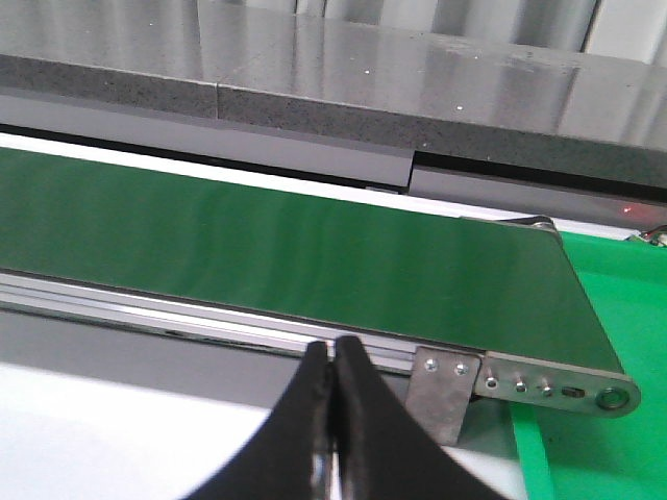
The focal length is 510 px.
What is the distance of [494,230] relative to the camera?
0.387 m

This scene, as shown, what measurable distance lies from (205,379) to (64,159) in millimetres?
220

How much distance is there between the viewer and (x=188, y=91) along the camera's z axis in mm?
546

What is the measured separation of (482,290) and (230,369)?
168 millimetres

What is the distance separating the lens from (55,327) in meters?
0.350

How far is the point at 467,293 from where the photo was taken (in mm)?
314

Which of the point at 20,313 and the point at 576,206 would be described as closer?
the point at 20,313

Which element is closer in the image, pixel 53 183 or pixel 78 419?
pixel 78 419

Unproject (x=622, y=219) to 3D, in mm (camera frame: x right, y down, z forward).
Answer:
(322, -21, 571)

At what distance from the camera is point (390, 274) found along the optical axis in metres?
0.323

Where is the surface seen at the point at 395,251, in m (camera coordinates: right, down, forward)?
(0.044, 0.009, 0.346)

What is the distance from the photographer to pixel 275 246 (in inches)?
13.23

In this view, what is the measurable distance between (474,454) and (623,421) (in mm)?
107

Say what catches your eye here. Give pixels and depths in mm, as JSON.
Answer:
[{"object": "green bin", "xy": [615, 314], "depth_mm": 429}]

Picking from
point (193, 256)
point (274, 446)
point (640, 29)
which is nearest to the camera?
point (274, 446)

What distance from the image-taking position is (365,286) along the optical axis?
12.13 inches

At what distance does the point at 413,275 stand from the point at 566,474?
13.9 cm

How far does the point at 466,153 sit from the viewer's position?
0.544m
